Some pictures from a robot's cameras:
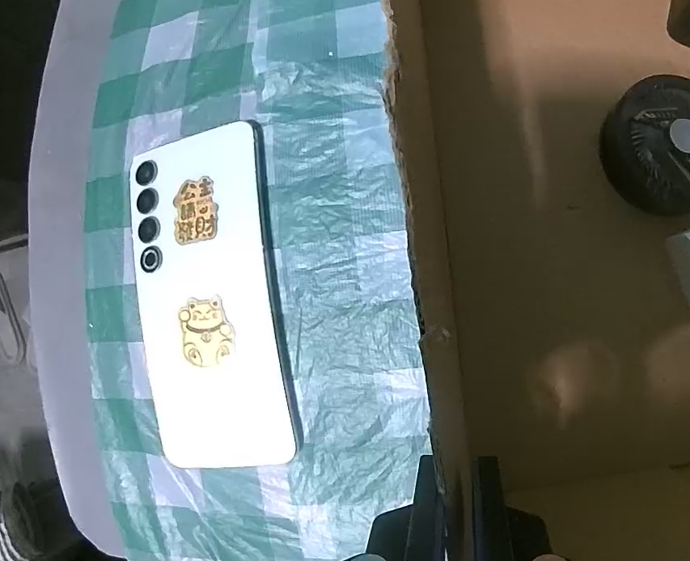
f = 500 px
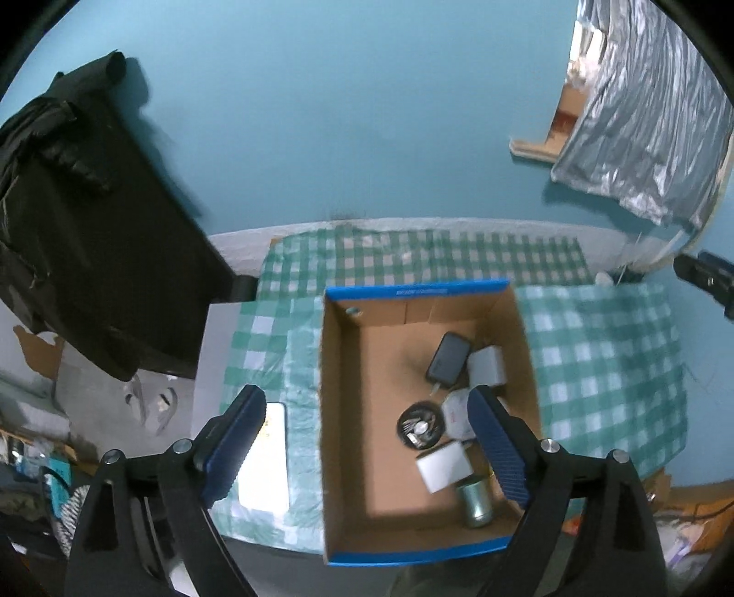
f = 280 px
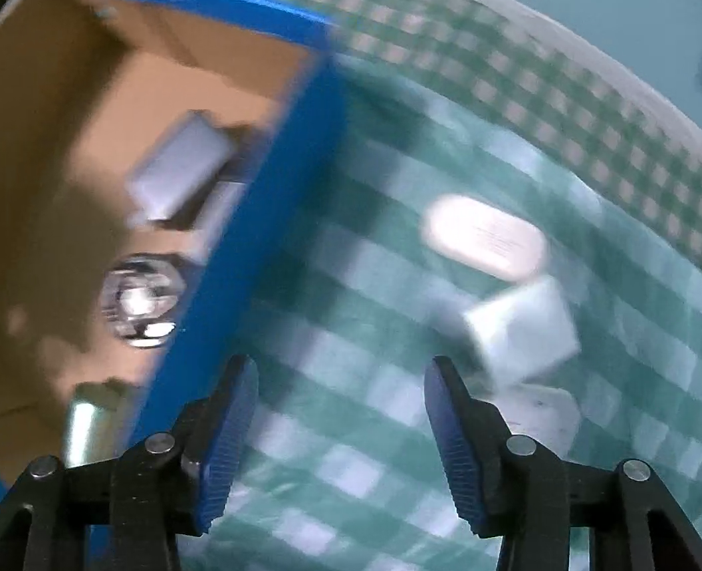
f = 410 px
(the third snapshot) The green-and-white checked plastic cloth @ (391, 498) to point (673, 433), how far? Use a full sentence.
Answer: The distance separating the green-and-white checked plastic cloth @ (391, 498) and point (673, 433) is roughly 9.0 in.
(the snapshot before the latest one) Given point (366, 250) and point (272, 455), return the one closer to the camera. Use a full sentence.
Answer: Of point (366, 250) and point (272, 455), the camera is closer to point (272, 455).
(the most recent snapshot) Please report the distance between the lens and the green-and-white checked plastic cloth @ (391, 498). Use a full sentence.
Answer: Along the camera's viewing axis, the green-and-white checked plastic cloth @ (391, 498) is 9.6 in out.
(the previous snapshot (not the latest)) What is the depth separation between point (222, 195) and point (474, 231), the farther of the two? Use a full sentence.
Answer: The camera's distance to point (474, 231) is greater than its distance to point (222, 195) by 4.5 in.
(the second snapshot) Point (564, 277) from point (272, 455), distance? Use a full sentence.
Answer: The distance separating point (564, 277) and point (272, 455) is roughly 38.8 in.
